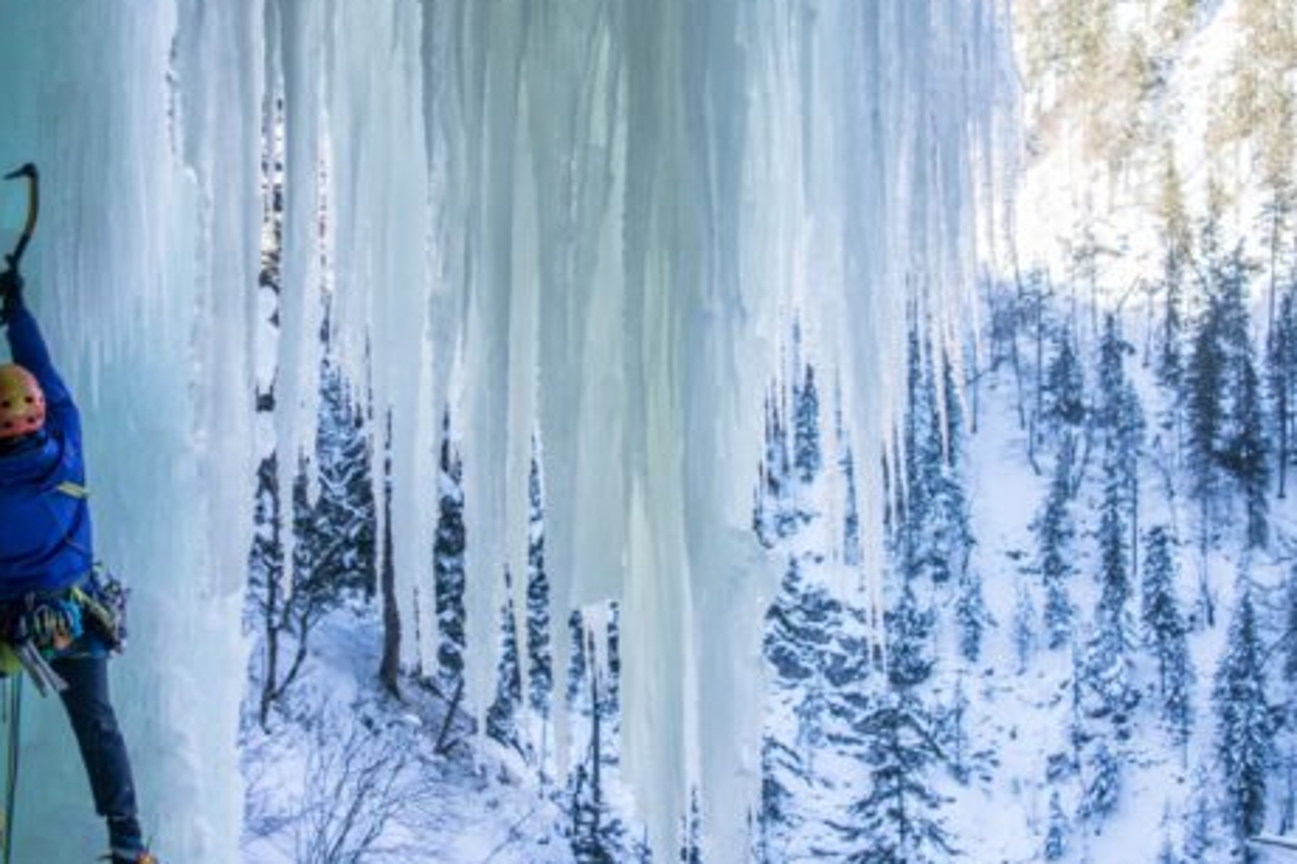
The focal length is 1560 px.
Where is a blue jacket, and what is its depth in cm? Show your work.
Pixel: (26, 491)
Endpoints: (18, 598), (32, 316)
Size in the image = sqrt((32 - 18)^2 + (598 - 316)^2) = 282 px
True size ≈ 88.3 cm
Distance = focal length * true size / size in the image = 1560 * 88.3 / 282 = 488.5 cm
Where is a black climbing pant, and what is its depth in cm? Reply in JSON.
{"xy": [80, 704], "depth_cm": 523.8}
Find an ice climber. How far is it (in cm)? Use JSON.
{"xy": [29, 600], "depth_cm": 487.5}
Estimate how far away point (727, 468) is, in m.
4.108
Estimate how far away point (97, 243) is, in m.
5.332
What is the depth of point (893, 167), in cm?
425.4
